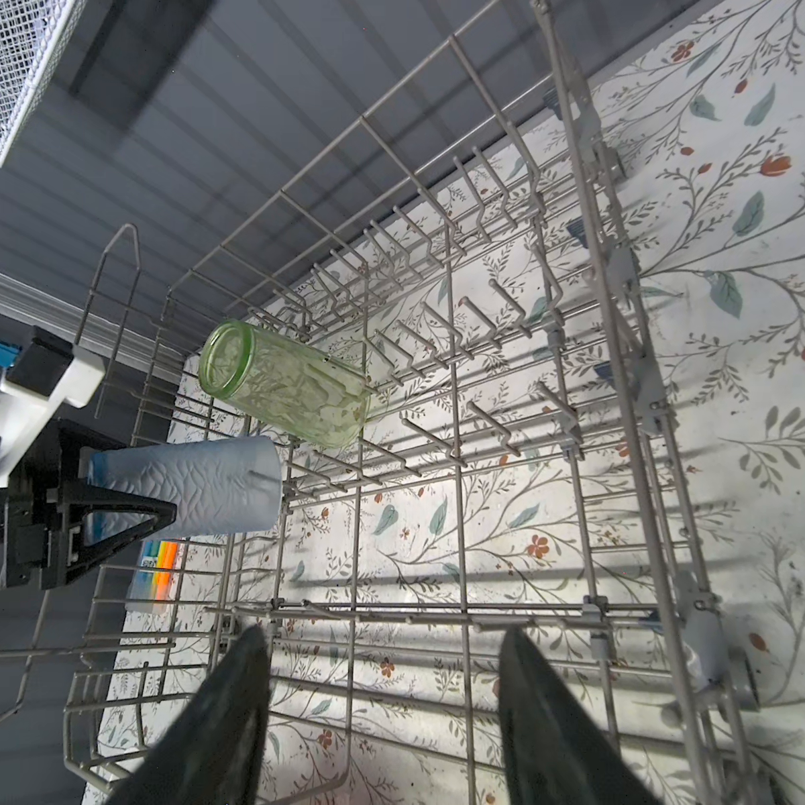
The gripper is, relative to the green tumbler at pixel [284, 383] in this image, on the right.
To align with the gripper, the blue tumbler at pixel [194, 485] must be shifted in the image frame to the right.
